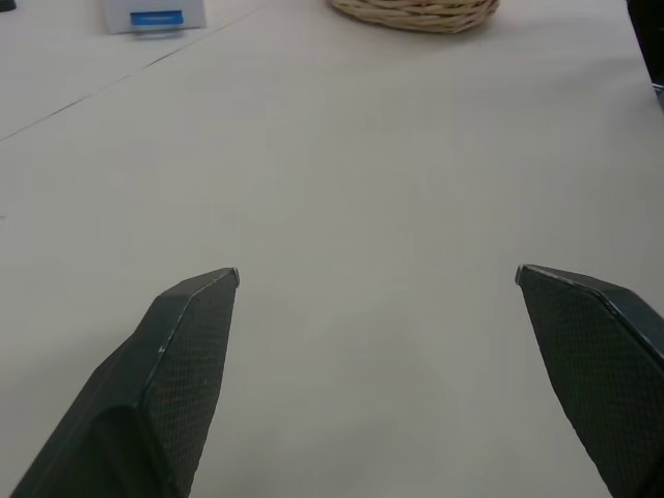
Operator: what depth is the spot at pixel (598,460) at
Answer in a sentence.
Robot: The camera is separated from the spot at pixel (598,460) by 7.1 cm.
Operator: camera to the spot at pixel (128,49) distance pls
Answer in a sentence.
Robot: The z-distance from the camera to the spot at pixel (128,49) is 33.7 cm.
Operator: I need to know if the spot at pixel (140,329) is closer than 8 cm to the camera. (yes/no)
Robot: yes
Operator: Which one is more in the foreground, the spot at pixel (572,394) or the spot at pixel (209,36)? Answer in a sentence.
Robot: The nearer to the camera, of the spot at pixel (572,394) and the spot at pixel (209,36), is the spot at pixel (572,394).
